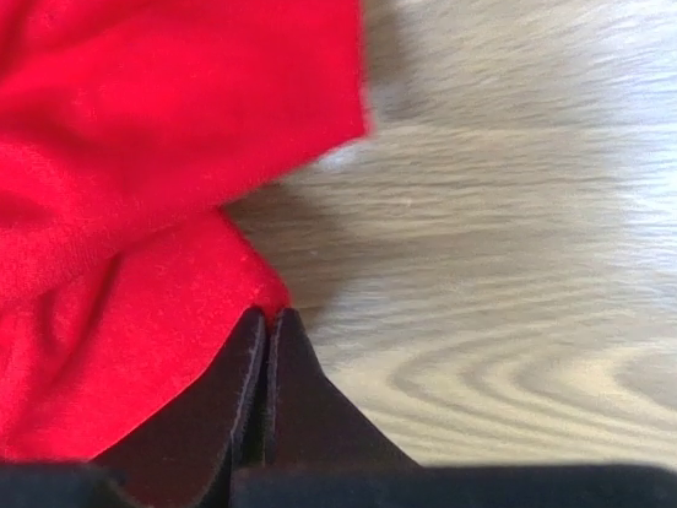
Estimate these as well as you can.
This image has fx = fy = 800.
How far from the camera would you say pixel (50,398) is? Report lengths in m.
0.183 meters.

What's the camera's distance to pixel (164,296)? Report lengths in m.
0.170 meters.

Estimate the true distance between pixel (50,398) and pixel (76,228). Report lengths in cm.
5.3 centimeters.

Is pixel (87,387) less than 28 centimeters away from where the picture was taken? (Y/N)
Y.

